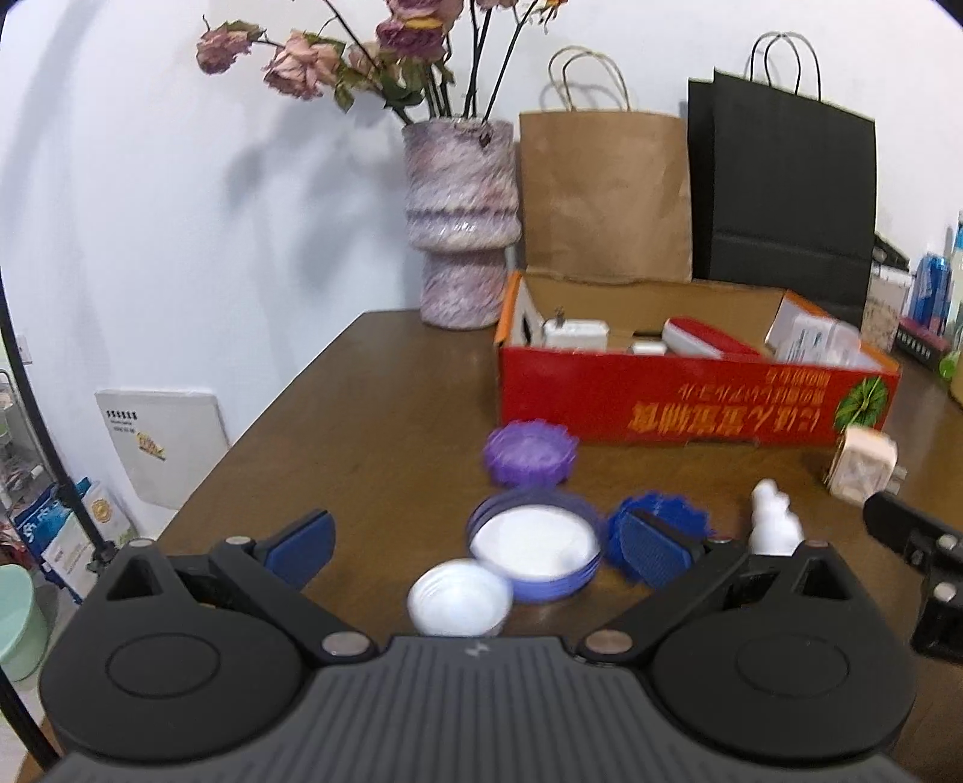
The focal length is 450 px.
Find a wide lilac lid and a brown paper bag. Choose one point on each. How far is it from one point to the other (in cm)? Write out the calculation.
Wide lilac lid: at (523, 452), depth ≈ 26.4 cm
Brown paper bag: at (606, 208), depth ≈ 47.0 cm
Difference in the image plane ≈ 28.1 cm
Depth difference = 47.0 − 26.4 = 20.6 cm
Total distance = √(difference in the image plane² + depth difference²) = √(28.1² + 20.6²) = 34.8 cm
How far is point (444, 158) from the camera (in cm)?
41.1
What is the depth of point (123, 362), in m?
0.736
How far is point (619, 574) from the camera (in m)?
0.200
